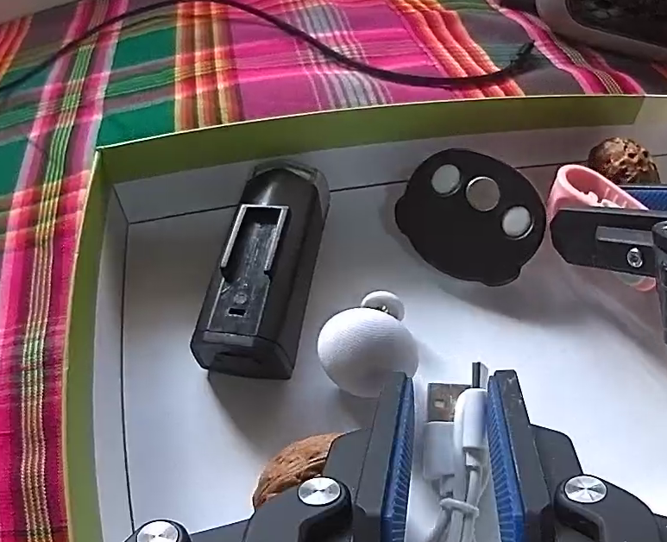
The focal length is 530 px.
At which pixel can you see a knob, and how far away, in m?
(364, 346), 0.129 m

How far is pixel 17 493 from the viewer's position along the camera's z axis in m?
0.13

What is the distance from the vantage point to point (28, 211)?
18.9 centimetres

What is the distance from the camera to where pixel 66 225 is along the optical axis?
0.18 meters

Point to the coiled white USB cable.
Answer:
(451, 469)

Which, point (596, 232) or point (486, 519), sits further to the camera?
point (596, 232)

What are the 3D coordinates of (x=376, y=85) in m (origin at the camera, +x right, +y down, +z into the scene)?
(0.017, -0.083, 0.228)

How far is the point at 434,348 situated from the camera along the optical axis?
0.15m

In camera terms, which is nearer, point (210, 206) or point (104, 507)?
point (104, 507)

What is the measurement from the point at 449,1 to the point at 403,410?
28.0 centimetres

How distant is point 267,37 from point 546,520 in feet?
0.85

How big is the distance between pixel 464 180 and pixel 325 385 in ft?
0.25

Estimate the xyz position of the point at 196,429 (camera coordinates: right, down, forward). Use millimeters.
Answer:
(-39, 42, 137)

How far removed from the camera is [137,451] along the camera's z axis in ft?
0.43

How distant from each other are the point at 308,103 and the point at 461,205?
9.4 cm

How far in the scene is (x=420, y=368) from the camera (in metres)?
0.15

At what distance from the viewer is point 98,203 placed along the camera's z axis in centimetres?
15.0

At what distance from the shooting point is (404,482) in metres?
0.09

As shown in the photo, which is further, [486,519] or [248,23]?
[248,23]

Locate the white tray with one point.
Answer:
(621, 397)
